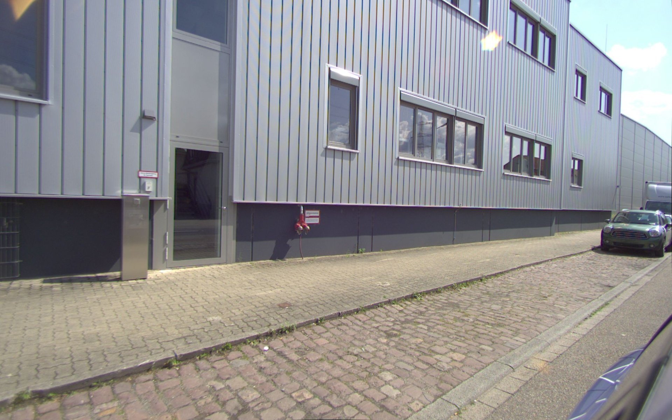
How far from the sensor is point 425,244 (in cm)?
1075

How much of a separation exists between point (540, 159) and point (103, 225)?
18552 millimetres

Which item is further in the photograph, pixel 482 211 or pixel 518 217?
pixel 518 217

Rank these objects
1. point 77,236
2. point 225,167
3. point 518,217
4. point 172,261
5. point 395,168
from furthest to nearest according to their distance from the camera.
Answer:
point 518,217 > point 395,168 > point 225,167 > point 172,261 > point 77,236

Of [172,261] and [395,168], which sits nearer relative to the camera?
[172,261]

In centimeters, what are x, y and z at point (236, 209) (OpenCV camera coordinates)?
(-192, 6, 704)

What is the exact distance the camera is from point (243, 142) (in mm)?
6911

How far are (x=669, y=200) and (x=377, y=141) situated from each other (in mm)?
21717

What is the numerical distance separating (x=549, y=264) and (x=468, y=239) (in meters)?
3.07

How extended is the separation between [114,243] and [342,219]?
4.90 meters

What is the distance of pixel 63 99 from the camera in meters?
5.06

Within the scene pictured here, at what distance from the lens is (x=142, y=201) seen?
545 centimetres

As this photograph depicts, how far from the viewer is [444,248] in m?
10.7

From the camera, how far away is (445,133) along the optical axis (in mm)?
12041

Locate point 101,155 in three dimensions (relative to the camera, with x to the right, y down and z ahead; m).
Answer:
(-3.55, -0.74, 5.36)

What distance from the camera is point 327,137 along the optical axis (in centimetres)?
812

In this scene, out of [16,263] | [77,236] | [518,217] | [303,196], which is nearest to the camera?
[16,263]

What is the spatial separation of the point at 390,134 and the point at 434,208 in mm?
2957

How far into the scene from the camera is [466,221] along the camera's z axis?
12152 millimetres

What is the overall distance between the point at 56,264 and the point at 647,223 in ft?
56.2

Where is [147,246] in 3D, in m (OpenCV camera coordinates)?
(-2.91, 0.62, 5.48)

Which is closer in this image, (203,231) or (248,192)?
(248,192)

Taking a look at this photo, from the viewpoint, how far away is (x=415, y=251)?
992 centimetres
